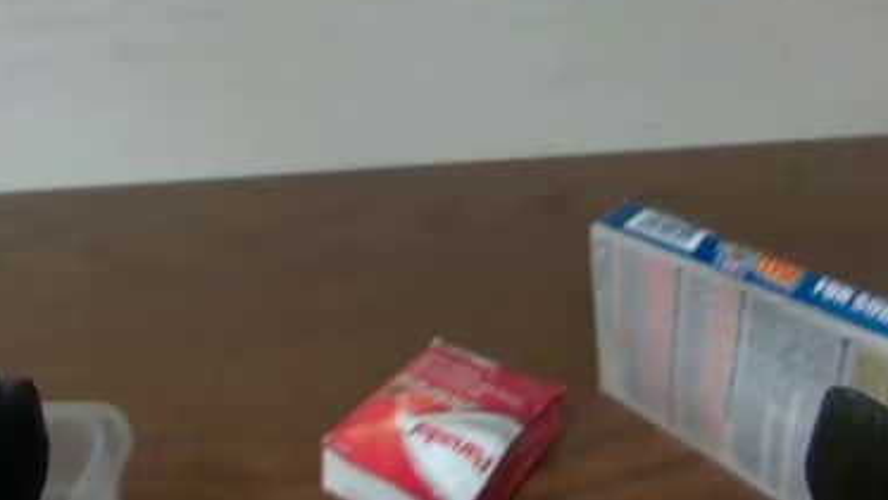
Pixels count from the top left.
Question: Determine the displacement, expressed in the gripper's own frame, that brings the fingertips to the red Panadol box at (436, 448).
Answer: 0.3 cm right, then 15.9 cm down, then 16.0 cm forward

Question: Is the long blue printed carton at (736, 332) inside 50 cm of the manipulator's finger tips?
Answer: yes

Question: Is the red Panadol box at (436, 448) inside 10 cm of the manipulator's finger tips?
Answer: no

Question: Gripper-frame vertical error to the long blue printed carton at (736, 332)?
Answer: 11.1 cm down

